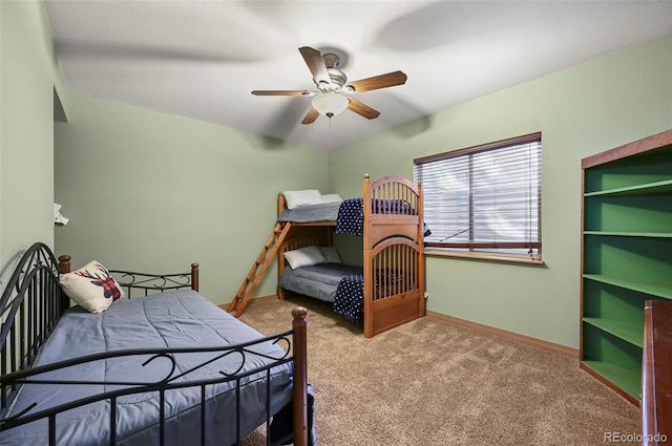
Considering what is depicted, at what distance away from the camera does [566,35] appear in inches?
70.6

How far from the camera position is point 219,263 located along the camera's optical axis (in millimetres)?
3387

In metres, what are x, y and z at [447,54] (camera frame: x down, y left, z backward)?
(-1.21, -0.80, -1.97)

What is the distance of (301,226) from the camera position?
3906mm

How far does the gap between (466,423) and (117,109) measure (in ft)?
12.5

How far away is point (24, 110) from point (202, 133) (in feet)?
6.85

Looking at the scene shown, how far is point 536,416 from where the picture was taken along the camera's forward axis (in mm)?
1512

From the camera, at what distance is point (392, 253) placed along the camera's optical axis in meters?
2.92

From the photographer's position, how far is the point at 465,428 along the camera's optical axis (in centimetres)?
143

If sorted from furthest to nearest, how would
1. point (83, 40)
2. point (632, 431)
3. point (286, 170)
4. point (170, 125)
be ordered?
point (286, 170), point (170, 125), point (83, 40), point (632, 431)

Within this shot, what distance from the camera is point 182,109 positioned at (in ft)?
9.52

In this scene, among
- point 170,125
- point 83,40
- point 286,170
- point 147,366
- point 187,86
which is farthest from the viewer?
point 286,170

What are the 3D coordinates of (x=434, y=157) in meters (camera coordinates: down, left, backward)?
(-0.73, -1.10, -3.09)

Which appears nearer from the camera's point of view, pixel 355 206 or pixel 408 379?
pixel 408 379

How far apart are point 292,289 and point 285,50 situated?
2591 millimetres

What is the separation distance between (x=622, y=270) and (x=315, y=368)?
2.26 metres

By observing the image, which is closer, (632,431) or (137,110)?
(632,431)

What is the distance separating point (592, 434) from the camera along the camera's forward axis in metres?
1.38

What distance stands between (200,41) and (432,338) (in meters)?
2.94

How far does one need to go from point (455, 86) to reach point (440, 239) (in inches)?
61.5

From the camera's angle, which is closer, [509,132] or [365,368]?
[365,368]

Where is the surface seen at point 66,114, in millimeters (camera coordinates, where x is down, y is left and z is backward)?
(-948, 2362, -2412)

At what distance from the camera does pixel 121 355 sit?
833 mm
